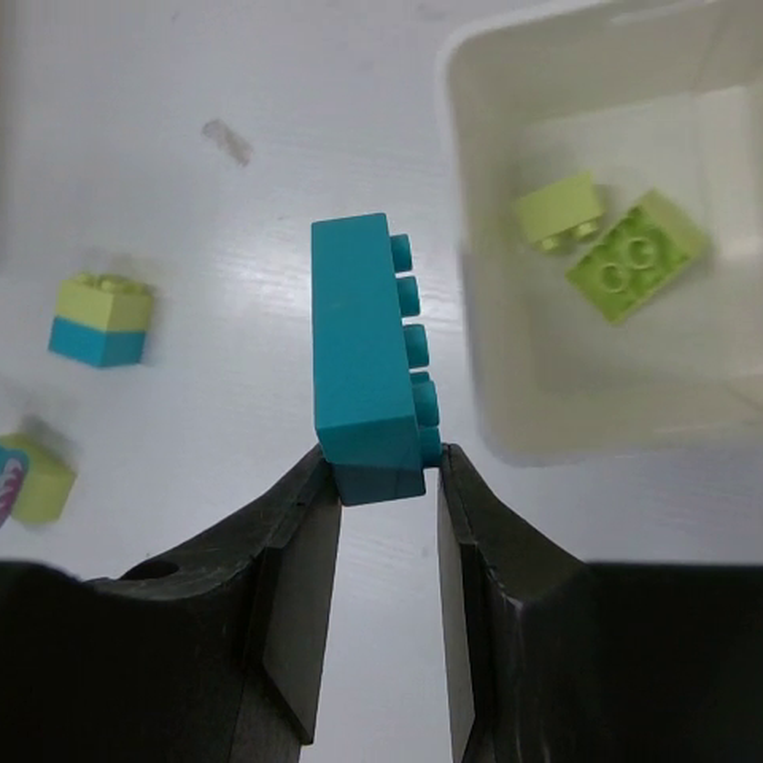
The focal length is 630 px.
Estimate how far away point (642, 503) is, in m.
0.29
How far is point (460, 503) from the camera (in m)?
0.10
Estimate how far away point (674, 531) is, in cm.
28.4
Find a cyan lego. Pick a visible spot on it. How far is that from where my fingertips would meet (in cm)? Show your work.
Where the fingertips would meet: at (388, 457), depth ≈ 14.9 cm
Cyan lego: at (375, 409), depth ≈ 11.7 cm
Ahead = object depth − fingertip depth = 11.7 − 14.9 = -3.2 cm
Right of the fingertips ≈ -0.1 cm
Down from the fingertips ≈ -1.3 cm
Total distance = √(ahead² + right² + down²) = √((-3.2)² + (-0.1)² + (-1.3)²) = 3.5 cm
